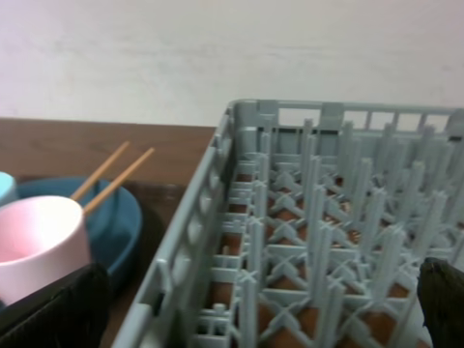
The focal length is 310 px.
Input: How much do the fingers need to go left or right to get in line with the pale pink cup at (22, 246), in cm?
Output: 19.1 centimetres to the left.
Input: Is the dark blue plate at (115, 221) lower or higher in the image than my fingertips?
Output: Higher.
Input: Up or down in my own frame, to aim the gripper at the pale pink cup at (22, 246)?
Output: Down.
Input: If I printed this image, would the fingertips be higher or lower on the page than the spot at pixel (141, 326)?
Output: Higher.
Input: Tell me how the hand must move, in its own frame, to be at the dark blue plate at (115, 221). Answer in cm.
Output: 15.8 centimetres to the left, then 12.1 centimetres down, then 21.8 centimetres forward.
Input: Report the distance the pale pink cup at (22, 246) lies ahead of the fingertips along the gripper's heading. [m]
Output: About 0.131 metres.
